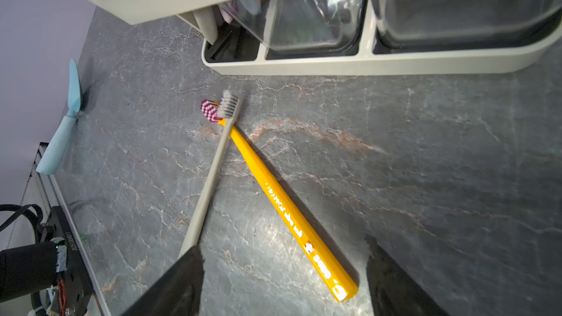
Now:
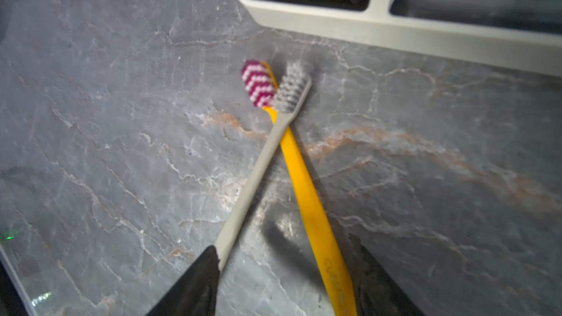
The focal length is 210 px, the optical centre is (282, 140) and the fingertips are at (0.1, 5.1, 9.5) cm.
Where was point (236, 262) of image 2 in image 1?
[211, 218]
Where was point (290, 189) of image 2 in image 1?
[238, 165]
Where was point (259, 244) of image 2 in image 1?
[223, 203]
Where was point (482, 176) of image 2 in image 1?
[326, 135]
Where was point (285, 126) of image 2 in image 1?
[231, 127]
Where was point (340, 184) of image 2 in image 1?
[262, 155]
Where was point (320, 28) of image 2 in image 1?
[244, 71]
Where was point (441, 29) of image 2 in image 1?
[286, 63]
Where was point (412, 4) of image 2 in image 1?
[275, 53]
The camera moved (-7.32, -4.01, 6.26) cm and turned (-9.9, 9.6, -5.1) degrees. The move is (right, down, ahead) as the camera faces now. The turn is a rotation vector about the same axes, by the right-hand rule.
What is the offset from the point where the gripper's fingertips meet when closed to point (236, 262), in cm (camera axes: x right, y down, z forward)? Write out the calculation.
Same point in image 1: (211, 218)
Lens distortion: small
Without the rotation = (211, 218) rotated by (9.9, -9.6, 5.1) degrees = (168, 175)
Shift in y = 175 - 262 = -87 px
Pixels from centre = 175 - 140 = 35 px
Depth = (focal length * move down - pixels from centre * move ahead) / shift = (210 * (-4.01) - 35 * 6.26) / (-87) = (-842.1 - 219.1) / (-87) = -1061.2 / (-87) = 12.2 cm
Right of the camera: about -2.7 cm
Down from the camera: about 6.7 cm
From the fingertips = (right, down, depth) - fingertips = (-2.7, 6.7, 12.2) - (0.1, 5.1, 9.5) = (-2.8, 1.6, 2.7) cm
Between the fingers? no
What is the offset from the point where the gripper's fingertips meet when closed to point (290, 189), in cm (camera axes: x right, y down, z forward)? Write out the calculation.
Same point in image 1: (238, 165)
Lens distortion: small
Without the rotation = (238, 165) rotated by (9.9, -9.6, 5.1) degrees = (199, 123)
Shift in x = 199 - 290 = -91 px
Pixels from centre = 199 - 282 = -83 px
Depth = (focal length * move right - pixels from centre * move ahead) / shift = (210 * (-7.32) - (-83) * 6.26) / (-91) = (-1537.2 - (-519.58)) / (-91) = -1017.62 / (-91) = 11.2 cm
Right of the camera = (x - centre x) * depth / focal length = (290 - 282) * 11.2 / 210 = 0.4 cm
Down from the camera = (y - centre y) * depth / focal length = (189 - 140) * 11.2 / 210 = 2.6 cm
From the fingertips = (right, down, depth) - fingertips = (0.4, 2.6, 11.2) - (0.1, 5.1, 9.5) = (0.3, -2.5, 1.7) cm
Between the fingers? no
